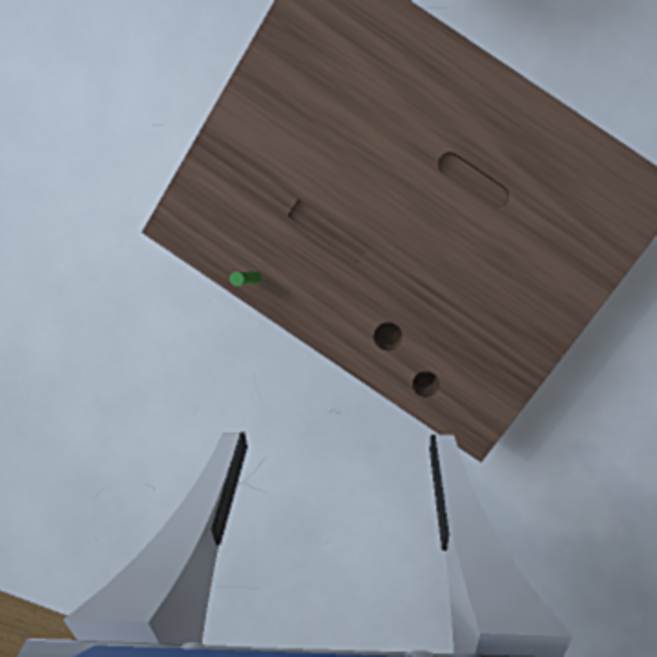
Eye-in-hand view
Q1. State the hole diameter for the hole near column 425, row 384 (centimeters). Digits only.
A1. 1.1

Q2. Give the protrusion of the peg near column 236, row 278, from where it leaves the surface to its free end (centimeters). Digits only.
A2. 2.6

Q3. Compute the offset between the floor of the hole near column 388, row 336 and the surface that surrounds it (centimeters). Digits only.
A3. 1.5

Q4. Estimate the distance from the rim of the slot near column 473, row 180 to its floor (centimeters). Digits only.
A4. 0.4

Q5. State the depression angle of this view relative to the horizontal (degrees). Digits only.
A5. 80

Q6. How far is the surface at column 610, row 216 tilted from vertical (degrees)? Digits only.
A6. 90

